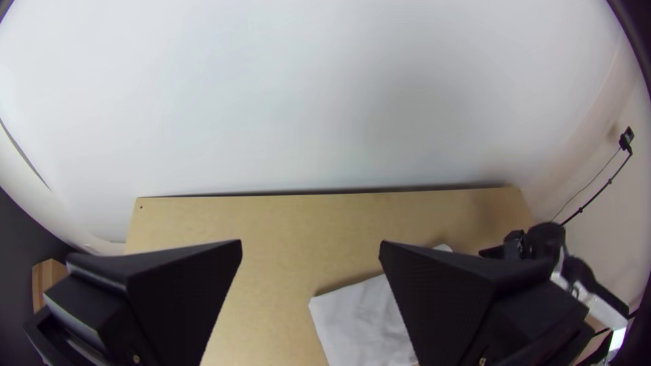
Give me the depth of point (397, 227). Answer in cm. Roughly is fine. That's 49 centimetres.
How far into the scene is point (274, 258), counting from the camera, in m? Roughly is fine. It's about 0.43 metres away.
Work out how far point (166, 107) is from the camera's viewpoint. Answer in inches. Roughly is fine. Looks like 12 inches.
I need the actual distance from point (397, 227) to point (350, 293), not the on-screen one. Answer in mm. They're about 184 millimetres apart.
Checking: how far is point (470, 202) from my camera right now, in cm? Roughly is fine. Its depth is about 55 centimetres.
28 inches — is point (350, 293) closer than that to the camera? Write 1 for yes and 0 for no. 1
